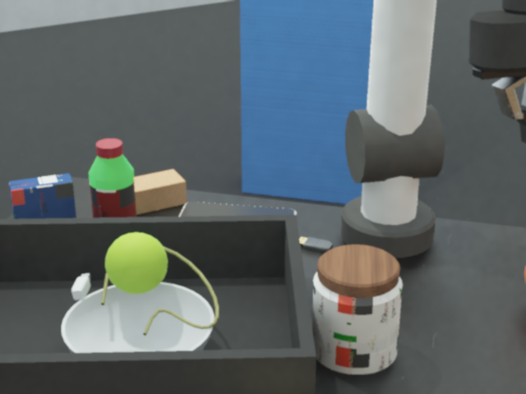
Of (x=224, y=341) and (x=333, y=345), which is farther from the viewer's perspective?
(x=224, y=341)

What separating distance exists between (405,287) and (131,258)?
0.315 m

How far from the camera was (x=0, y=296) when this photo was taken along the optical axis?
1.019 m

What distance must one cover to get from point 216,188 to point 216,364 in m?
1.852

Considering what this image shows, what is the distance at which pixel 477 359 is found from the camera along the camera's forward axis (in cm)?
92.3

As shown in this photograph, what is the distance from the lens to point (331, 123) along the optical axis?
246.1 centimetres

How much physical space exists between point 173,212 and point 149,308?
0.259 metres

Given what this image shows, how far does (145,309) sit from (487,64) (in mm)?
453

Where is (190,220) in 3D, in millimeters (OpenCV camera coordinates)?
(-79, 25, 1023)

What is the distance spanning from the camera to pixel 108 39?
12.773ft

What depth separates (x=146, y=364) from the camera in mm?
800

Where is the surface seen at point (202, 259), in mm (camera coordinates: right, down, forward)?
(-66, 69, 1042)

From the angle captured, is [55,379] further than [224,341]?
No

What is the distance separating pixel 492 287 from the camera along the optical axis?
1042 millimetres

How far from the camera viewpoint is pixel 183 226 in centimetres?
102.3

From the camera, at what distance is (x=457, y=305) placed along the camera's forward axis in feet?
3.312

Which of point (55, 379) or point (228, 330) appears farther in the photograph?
point (228, 330)
